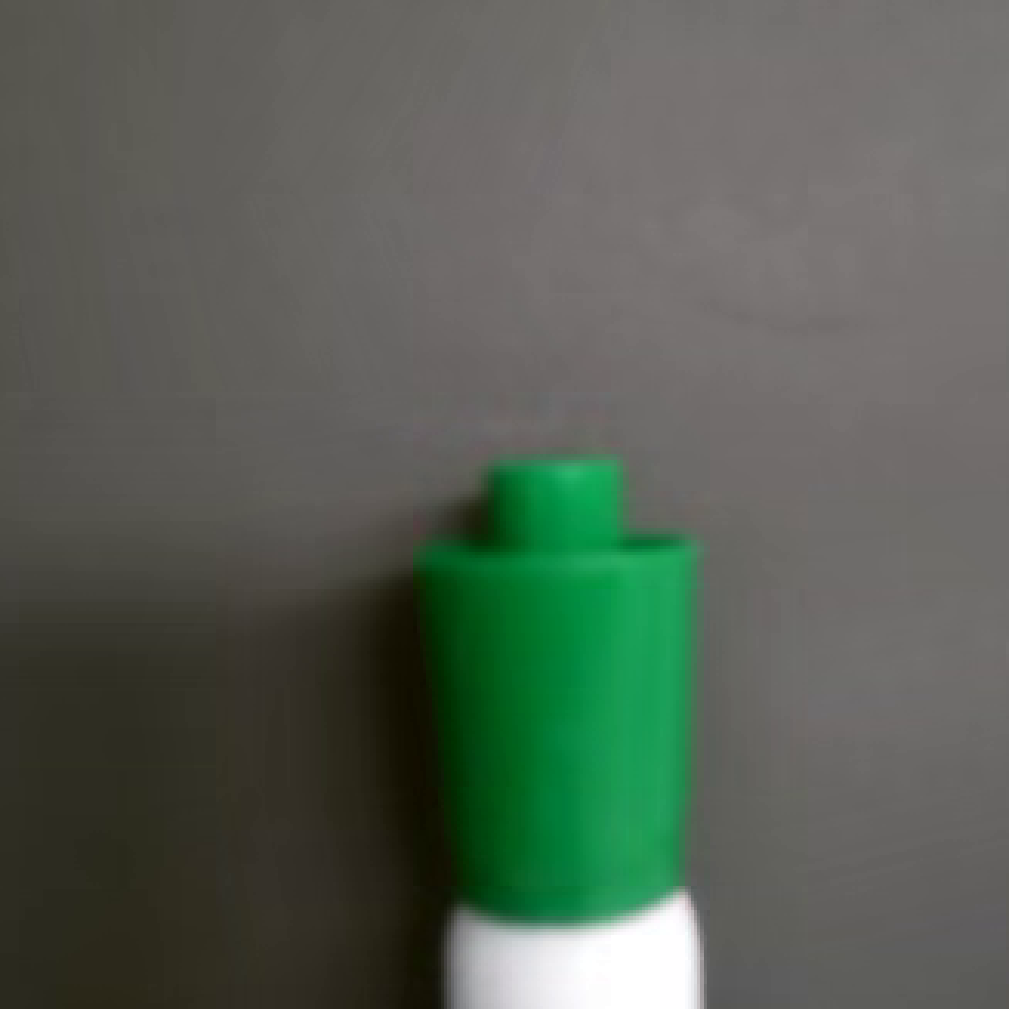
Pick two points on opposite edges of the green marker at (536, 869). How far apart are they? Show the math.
Actual span ~ 1.7 cm
Edges: (456, 871), (684, 867)
Span in the image = sqrt((684 - 456)**2 + (871 - 867)**2) = 228 px
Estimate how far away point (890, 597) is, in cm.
9.0
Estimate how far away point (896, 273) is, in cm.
8.6
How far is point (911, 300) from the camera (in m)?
0.086
